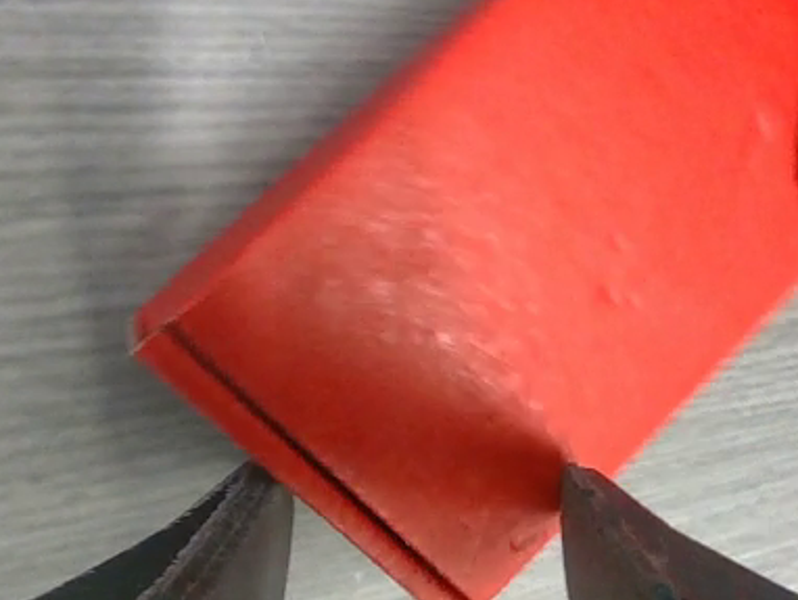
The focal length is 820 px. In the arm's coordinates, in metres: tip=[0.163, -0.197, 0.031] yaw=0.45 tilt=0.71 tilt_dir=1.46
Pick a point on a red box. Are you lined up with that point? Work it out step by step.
Red box: pixel (496, 279)
Spot straight below the gripper: (426, 487)
Error right in the picture: about 0.010 m
Error up in the picture: about 0.039 m
Picture right, in the arm's axes = (cos(yaw), sin(yaw)) = (cos(0.45), sin(0.45)) = (0.900, 0.435)
Picture up, in the arm's axes = (-sin(yaw), cos(yaw)) = (-0.435, 0.900)
Move = error right * picture right + error up * picture up = 0.010 * (0.900, 0.435) + 0.039 * (-0.435, 0.900) = (-0.008, 0.039) m
Target = tip + move = (0.163, -0.197) + (-0.008, 0.039) = (0.155, -0.158) m
Distance to move = sqrt((-0.008)^2 + 0.039^2) = 0.040 m
Lined up (within 0.02 m)? 0.040 >= 0.02, so no
